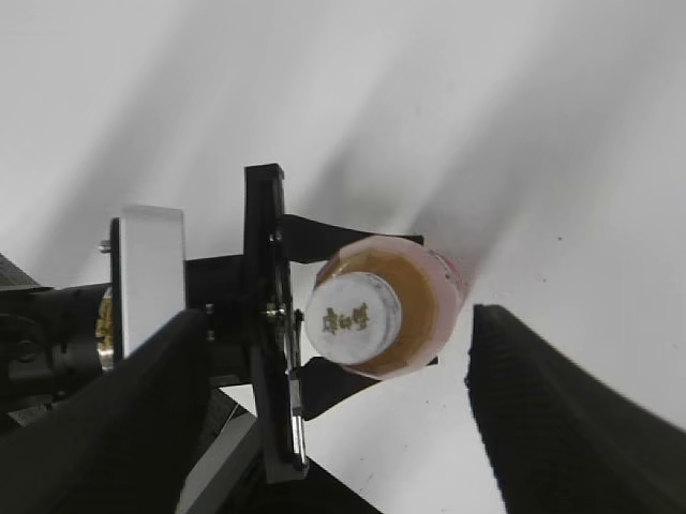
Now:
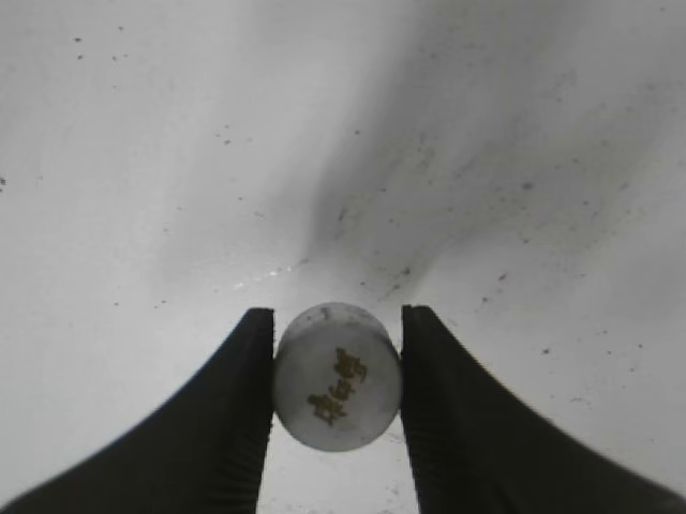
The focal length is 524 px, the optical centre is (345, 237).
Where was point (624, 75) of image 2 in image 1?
out of view
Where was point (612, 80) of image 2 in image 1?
out of view
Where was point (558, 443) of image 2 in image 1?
on the gripper
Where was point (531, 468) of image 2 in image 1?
on the gripper
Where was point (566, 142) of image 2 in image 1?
out of view
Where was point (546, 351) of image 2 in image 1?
out of view
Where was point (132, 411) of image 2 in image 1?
out of view
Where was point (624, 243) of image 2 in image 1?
out of view
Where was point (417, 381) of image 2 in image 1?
on the gripper
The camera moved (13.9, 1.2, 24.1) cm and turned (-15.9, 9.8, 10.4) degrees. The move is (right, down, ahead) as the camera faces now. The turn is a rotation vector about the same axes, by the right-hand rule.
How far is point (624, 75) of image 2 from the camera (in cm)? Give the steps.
Match in image 1: out of view, so can't triangulate
Depth ~ 13.4 cm
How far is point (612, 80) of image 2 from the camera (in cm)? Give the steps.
Match in image 1: out of view, so can't triangulate
Depth ~ 13.4 cm
